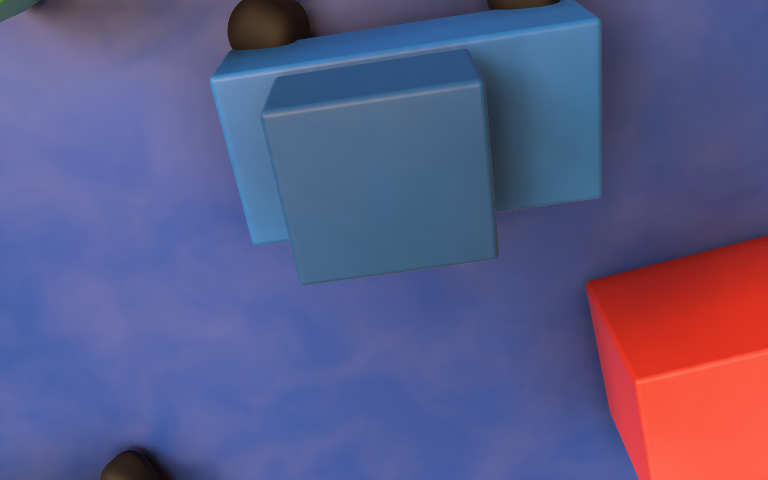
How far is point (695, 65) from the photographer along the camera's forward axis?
10.87 inches

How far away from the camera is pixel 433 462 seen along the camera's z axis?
0.37m

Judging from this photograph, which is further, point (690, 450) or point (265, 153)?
point (690, 450)

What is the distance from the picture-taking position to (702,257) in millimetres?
310

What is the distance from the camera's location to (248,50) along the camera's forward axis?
0.24 meters

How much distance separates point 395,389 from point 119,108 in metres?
0.18

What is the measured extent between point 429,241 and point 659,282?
0.14 meters

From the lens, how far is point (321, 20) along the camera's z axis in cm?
26.6

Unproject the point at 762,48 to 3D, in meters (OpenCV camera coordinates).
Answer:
(0.143, -0.073, 0.273)

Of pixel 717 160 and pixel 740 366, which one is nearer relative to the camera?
pixel 740 366

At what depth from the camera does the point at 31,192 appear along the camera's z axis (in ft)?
0.97

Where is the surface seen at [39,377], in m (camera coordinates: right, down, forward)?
(-0.163, 0.065, 0.342)

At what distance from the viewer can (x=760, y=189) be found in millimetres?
301

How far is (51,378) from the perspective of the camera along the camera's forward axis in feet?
1.12

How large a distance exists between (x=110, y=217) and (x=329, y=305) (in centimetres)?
10.1

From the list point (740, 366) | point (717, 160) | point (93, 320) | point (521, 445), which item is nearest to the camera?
point (740, 366)

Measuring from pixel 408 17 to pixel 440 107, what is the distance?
0.296 feet

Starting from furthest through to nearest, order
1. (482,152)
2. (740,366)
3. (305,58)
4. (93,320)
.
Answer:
(93,320), (740,366), (305,58), (482,152)

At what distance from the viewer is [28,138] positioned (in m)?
0.28

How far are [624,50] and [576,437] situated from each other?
7.69 inches

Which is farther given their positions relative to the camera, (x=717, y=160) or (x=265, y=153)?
(x=717, y=160)

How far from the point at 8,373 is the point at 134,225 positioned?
0.348 feet

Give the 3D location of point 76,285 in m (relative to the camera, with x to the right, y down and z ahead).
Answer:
(-0.135, 0.020, 0.318)
